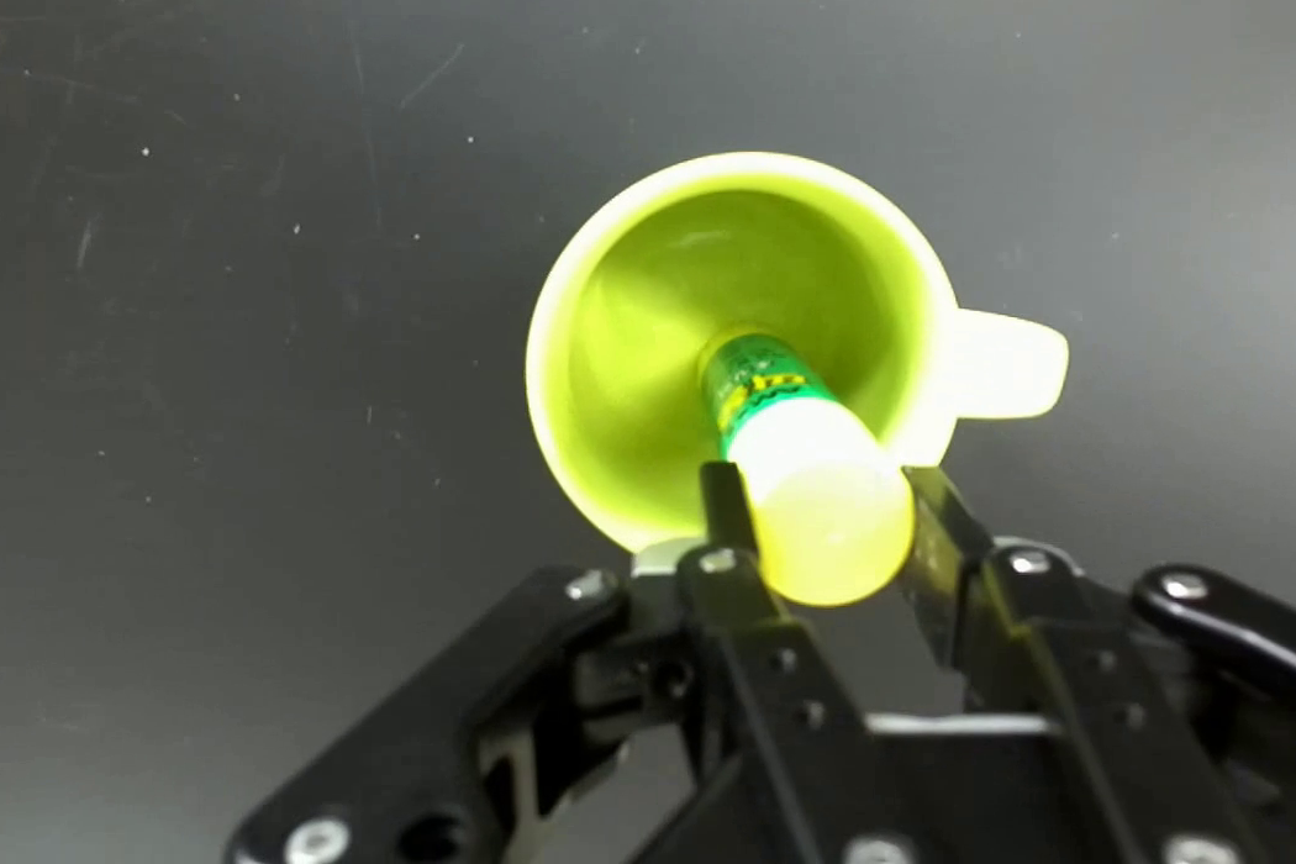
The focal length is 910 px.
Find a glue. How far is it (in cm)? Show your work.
Pixel: (825, 483)
Endpoints: (745, 482), (874, 438)
Size in pixels = √((874 - 745)² + (482 - 438)²) = 136 px
Real size ≈ 2.5 cm
Depth = focal length · real size / size in pixels = 910 · 2.5 / 136 = 16.7 cm
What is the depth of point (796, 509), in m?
0.155
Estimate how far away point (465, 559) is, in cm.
29.0
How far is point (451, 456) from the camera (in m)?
0.282
